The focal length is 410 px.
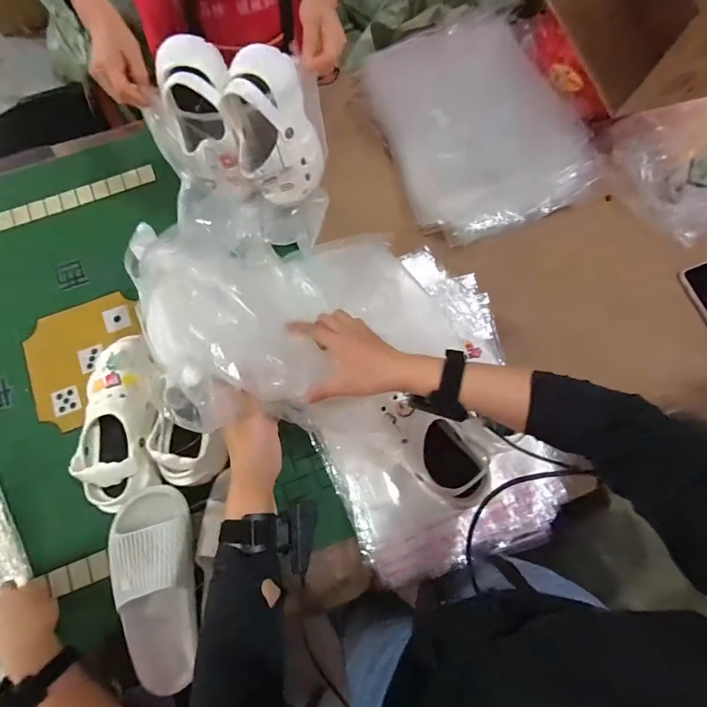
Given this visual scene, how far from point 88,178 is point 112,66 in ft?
1.528

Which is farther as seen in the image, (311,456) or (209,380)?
(311,456)

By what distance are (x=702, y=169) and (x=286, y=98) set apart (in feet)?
2.376

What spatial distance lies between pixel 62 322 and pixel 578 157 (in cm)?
94.9

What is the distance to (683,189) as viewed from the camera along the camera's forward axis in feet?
2.497

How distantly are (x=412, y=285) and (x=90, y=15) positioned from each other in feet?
1.793

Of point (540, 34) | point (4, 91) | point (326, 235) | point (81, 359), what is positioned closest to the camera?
point (81, 359)

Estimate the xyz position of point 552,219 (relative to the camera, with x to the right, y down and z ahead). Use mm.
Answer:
(400, -269, 835)

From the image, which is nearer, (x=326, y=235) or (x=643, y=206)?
(x=643, y=206)

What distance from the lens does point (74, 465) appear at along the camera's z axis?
0.575 m

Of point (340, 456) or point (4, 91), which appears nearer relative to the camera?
point (340, 456)

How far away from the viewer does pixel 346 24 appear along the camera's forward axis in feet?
5.256

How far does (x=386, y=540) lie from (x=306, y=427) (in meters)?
0.225

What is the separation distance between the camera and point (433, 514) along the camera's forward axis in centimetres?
60.3

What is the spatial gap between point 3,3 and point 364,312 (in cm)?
189.1

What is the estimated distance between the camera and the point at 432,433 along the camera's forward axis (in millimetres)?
720

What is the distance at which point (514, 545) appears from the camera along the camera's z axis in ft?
2.100

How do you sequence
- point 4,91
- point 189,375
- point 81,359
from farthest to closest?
1. point 4,91
2. point 81,359
3. point 189,375

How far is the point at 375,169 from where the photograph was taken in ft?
3.299

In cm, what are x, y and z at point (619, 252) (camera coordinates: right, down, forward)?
(52.0, -19.6, 80.8)

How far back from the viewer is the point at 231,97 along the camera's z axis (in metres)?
0.570

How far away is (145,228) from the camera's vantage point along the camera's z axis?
21.99 inches

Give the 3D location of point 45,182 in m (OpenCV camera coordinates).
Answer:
(-0.647, -0.357, 0.882)
